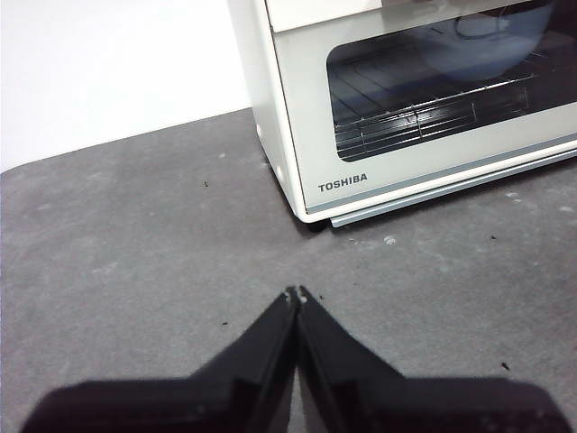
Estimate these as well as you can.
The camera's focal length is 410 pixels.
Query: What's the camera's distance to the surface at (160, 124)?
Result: ~70.7 centimeters
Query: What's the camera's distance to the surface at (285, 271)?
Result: ~33.5 centimeters
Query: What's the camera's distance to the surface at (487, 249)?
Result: ~31.5 centimeters
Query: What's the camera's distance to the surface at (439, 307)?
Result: ~27.6 centimeters
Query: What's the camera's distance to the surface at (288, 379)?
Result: ~10.6 centimeters
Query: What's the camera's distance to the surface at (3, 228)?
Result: ~49.2 centimeters
